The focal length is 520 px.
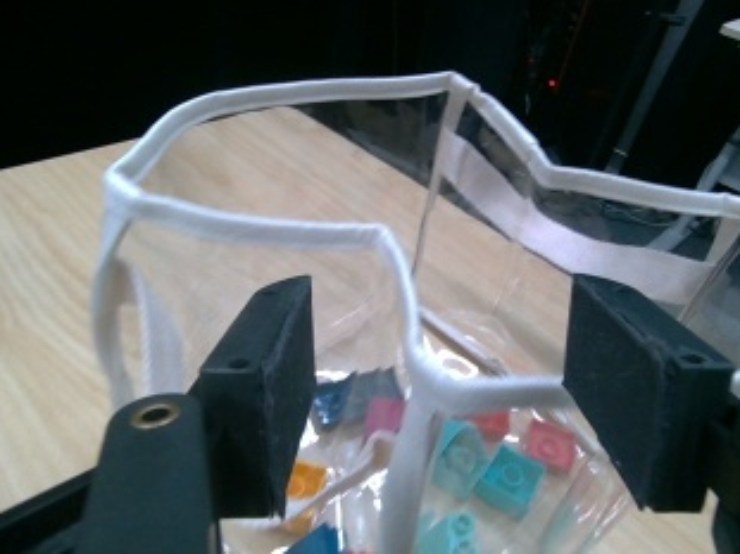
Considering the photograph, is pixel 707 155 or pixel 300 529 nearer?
pixel 300 529

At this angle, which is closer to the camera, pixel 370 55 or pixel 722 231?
pixel 722 231

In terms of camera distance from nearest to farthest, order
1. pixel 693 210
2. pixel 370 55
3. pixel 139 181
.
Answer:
pixel 139 181 → pixel 693 210 → pixel 370 55

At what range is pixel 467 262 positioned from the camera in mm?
491

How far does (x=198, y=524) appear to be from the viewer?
0.050 m

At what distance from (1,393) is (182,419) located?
1.147 feet

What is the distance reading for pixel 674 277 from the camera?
25.3 centimetres

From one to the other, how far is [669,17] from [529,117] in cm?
67.4

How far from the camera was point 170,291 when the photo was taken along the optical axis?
204 millimetres

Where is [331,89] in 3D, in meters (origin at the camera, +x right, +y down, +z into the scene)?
(-0.019, -0.096, 0.266)

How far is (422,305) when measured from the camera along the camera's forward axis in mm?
443

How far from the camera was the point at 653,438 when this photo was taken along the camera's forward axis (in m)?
0.069

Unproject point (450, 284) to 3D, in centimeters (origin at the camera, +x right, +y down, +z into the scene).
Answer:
(7.4, 0.7, 47.0)

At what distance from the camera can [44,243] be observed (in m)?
0.445

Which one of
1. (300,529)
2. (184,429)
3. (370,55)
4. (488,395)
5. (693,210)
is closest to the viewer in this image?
(184,429)

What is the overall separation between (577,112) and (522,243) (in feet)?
5.882

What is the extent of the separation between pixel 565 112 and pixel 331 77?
936mm

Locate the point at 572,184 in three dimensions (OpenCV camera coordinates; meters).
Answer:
(0.093, -0.043, 0.233)

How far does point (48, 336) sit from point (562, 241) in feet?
1.159

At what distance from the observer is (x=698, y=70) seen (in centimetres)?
165.2

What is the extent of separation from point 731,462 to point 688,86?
6.720ft

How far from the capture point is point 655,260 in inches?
10.16

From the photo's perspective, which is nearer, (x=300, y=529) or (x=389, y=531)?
(x=389, y=531)
